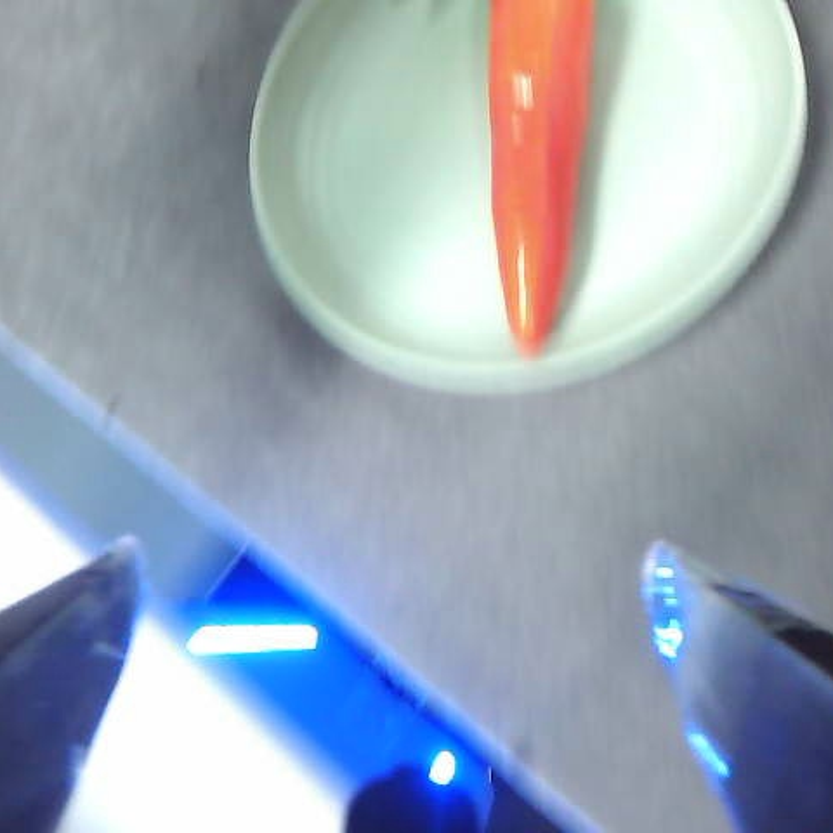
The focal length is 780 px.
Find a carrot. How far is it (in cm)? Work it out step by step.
Pixel: (542, 39)
Edge pixels: (492, 174), (577, 178)
Size in pixels = sqrt((577 - 492)^2 + (178 - 174)^2) = 85 px
Physical size: about 3.0 cm
Depth = focal length * physical size / size in pixels = 780 * 3.0 / 85 = 27.5 cm
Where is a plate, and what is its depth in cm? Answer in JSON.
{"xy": [372, 111], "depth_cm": 32.6}
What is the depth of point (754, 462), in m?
0.265
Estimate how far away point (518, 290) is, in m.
0.273
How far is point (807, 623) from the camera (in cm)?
7.8
